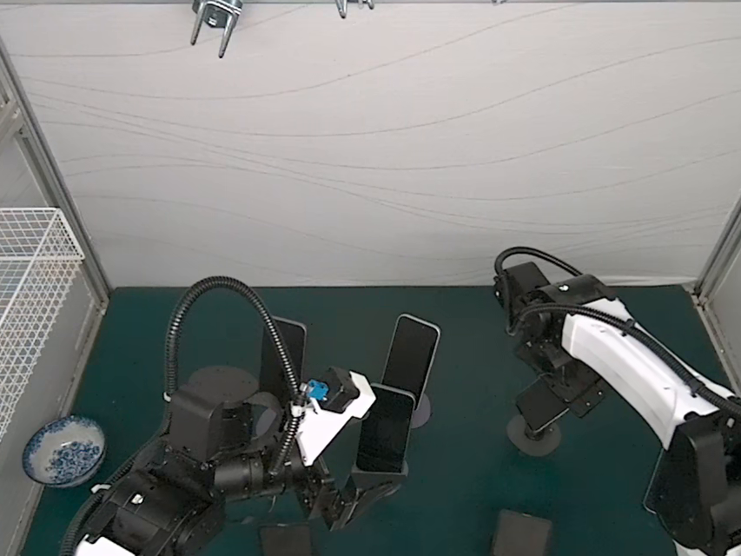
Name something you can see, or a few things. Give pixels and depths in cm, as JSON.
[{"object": "back right round stand", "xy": [541, 442], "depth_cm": 103.1}, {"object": "back centre phone", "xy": [414, 344], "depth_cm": 97.2}, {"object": "blue white ceramic bowl", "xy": [76, 444], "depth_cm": 99.8}, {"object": "back left phone", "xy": [282, 354], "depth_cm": 55.1}]
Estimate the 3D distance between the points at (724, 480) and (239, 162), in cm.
84.4
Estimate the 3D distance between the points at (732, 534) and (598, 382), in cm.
18.4
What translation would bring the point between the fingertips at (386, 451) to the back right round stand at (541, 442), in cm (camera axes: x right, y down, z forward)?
25.4, 4.5, 36.3
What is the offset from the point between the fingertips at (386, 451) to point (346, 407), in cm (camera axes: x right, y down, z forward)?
-3.6, -5.6, -9.9
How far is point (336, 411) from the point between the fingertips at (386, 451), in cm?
12.0
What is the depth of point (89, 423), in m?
0.98
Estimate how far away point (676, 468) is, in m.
0.55
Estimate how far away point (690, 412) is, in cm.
55.7
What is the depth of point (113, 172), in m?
1.07
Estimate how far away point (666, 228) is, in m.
1.19
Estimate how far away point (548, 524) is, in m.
0.81
